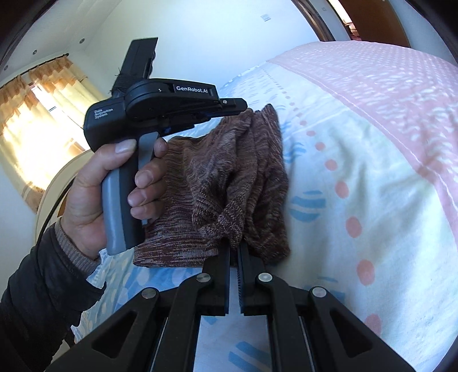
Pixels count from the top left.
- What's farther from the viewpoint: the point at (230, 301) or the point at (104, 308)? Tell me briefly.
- The point at (104, 308), it's more distant.
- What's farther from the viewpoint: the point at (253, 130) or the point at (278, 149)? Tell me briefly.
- The point at (253, 130), it's more distant.
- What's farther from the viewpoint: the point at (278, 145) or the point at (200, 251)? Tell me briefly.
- The point at (278, 145), it's more distant.
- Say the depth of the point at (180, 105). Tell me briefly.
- About 4.7 inches from the camera.
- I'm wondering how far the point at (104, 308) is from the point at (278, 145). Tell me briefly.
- approx 15.9 inches
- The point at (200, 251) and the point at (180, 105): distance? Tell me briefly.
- Looks like 4.8 inches.
